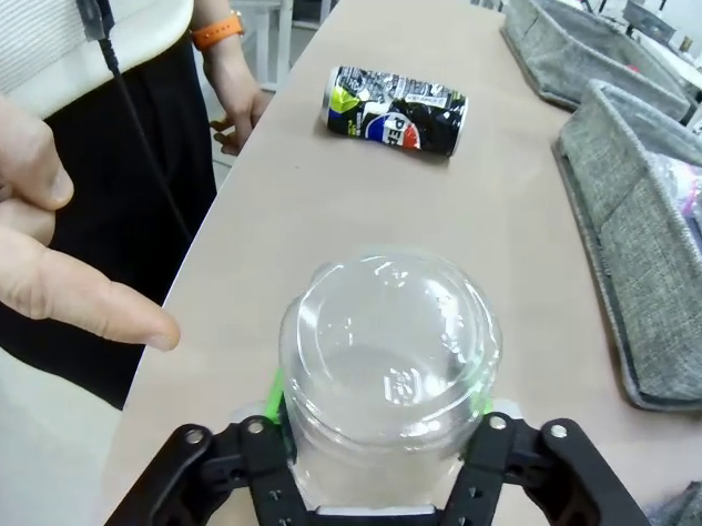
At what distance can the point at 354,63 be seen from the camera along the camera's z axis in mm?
403

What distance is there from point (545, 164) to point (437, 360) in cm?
29.8

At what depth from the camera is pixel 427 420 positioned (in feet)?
0.34

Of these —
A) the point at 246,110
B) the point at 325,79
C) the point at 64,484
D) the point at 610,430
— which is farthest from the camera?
the point at 64,484

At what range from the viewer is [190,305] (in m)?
0.21

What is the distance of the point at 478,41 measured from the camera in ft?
1.68

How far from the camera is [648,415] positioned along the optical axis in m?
0.20

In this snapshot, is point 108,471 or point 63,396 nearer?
point 108,471

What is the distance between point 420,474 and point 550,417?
0.13 meters

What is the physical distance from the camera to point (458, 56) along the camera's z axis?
0.46 metres

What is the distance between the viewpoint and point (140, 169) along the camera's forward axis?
0.28 metres

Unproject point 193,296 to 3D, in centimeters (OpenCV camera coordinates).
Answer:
(-8.9, 1.9, 21.6)

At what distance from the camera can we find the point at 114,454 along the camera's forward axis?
0.517 feet

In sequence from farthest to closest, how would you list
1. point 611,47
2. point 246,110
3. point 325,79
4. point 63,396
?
point 63,396 → point 611,47 → point 246,110 → point 325,79

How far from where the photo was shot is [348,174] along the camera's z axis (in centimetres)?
29.1

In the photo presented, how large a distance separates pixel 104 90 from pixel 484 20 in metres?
0.62

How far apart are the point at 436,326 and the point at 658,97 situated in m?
0.49

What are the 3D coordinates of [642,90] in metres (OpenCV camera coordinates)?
(0.353, -0.212, 0.365)

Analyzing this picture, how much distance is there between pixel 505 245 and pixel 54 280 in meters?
0.26

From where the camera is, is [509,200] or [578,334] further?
[509,200]

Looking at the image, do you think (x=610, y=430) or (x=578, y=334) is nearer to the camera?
(x=610, y=430)

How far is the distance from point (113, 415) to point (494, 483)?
122.8 cm

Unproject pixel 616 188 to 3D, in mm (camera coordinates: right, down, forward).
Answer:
(195, -56, 249)
